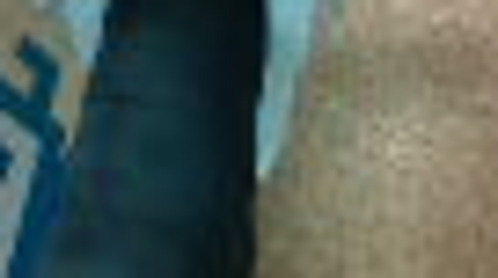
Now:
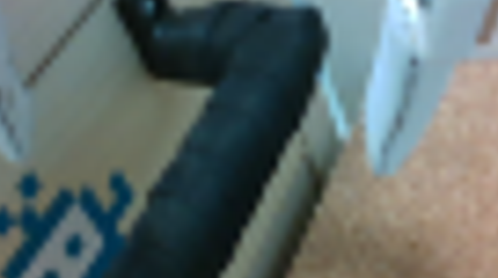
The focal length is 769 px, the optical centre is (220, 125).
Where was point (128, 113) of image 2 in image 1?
out of view
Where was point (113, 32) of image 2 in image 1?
out of view
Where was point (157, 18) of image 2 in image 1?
out of view
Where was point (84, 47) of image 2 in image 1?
out of view
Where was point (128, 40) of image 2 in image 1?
out of view
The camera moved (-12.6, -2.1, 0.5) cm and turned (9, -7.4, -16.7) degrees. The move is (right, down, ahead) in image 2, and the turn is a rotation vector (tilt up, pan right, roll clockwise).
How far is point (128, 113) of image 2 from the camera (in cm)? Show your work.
Match in image 1: out of view, so can't triangulate
Estimated depth ≈ 30.2 cm
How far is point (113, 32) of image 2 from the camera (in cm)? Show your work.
Match in image 1: out of view, so can't triangulate
Estimated depth ≈ 29.4 cm
